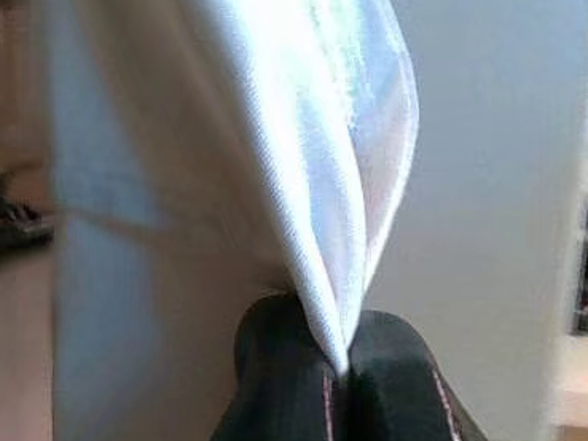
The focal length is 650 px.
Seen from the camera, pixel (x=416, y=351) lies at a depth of seven centimetres.
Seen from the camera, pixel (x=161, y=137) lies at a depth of ten centimetres.
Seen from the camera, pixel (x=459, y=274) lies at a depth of thirty-four centimetres.
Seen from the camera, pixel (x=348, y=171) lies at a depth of eight centimetres.
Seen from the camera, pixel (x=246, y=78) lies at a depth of seven centimetres.
